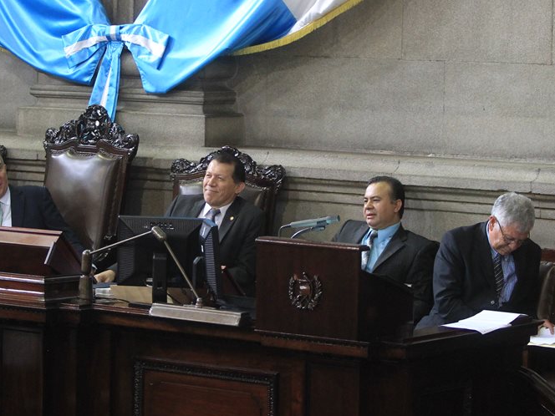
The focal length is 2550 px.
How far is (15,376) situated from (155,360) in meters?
0.58

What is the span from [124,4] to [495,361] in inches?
219

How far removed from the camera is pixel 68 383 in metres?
8.78

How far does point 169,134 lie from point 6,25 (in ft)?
4.60

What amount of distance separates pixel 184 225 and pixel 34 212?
285cm

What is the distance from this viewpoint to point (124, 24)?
13406mm

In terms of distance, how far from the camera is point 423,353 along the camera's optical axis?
7751mm

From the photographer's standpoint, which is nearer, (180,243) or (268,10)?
(180,243)

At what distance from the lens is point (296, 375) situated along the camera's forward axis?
8023mm

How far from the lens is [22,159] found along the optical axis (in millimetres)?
13541

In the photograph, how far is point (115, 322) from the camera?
28.4ft

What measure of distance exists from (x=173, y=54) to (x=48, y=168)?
87cm

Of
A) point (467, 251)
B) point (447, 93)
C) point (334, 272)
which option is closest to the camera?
point (334, 272)

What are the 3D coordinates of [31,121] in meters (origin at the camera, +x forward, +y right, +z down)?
(13.85, -1.34, -0.47)

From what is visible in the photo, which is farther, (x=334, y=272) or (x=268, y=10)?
(x=268, y=10)

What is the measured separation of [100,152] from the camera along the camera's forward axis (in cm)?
1286

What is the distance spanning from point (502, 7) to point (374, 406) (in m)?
4.62

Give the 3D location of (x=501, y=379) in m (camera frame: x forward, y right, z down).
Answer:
(8.48, 0.74, 0.57)

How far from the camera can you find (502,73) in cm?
1215

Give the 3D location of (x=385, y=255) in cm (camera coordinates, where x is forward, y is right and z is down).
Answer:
(1032, 44, 19)

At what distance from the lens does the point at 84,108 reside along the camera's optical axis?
1357 centimetres

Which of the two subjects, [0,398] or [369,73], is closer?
[0,398]

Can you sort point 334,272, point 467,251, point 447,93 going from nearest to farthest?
point 334,272 → point 467,251 → point 447,93
